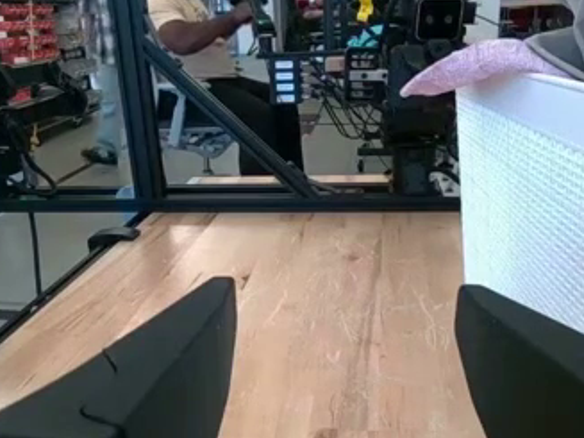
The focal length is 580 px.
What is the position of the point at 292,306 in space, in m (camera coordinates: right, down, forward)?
(0.000, 0.084, 0.559)

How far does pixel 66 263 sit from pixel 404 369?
44.8 centimetres

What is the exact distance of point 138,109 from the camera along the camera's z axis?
817 mm

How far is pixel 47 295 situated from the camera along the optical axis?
0.595 metres

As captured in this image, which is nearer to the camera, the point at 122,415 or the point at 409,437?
the point at 122,415

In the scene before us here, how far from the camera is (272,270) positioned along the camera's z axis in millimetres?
638

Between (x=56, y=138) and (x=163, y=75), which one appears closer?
(x=163, y=75)

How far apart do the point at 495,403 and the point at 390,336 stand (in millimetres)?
416

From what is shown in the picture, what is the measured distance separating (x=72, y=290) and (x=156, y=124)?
1.049ft

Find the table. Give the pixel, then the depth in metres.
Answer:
(252, 329), 0.520 metres

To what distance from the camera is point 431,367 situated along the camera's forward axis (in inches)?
17.68

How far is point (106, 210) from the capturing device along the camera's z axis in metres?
0.859

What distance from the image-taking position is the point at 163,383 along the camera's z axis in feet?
0.232

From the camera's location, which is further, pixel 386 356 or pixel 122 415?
pixel 386 356

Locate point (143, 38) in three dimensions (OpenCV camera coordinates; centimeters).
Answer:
(-20.3, -24.7, 79.3)

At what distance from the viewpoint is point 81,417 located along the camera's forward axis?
6.0 cm

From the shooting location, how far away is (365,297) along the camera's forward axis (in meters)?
0.566

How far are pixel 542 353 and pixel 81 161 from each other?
4375 millimetres
